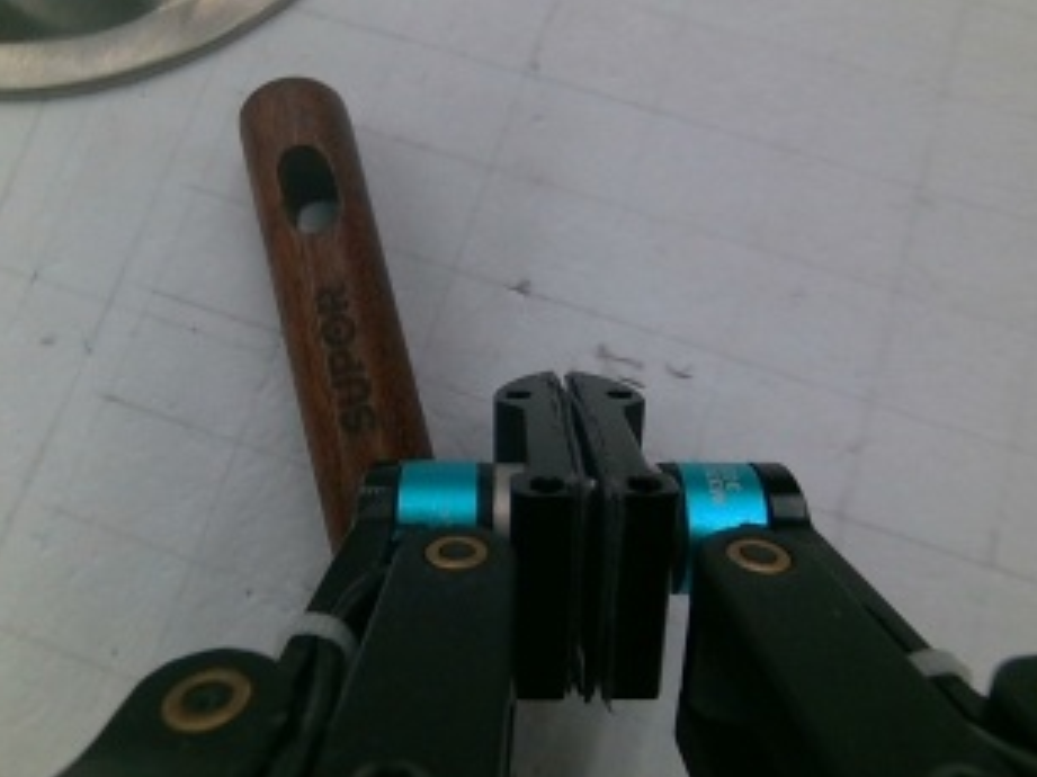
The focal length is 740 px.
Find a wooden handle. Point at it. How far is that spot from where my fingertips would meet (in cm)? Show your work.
Where the fingertips would meet: at (552, 450), depth ≈ 11.4 cm
Wooden handle: at (363, 420), depth ≈ 10.5 cm
Forward = object depth - fingertip depth = 10.5 - 11.4 = -0.9 cm
Right of the fingertips ≈ -2.8 cm
Down from the fingertips ≈ -0.5 cm
Distance = sqrt(forward^2 + right^2 + down^2) = sqrt((-0.9)^2 + (-2.8)^2 + (-0.5)^2) = 3.0 cm
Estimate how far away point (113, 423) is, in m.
0.120
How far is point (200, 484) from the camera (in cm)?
11.8
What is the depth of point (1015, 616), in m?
0.112
